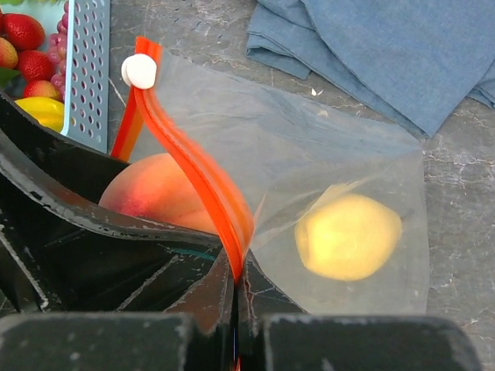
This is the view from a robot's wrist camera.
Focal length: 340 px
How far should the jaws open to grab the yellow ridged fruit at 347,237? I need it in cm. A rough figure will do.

8 centimeters

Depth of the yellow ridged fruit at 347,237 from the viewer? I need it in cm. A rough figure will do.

29 centimeters

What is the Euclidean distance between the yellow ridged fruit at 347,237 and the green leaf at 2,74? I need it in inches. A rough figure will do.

15 inches

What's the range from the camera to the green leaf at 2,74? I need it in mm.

351 millimeters

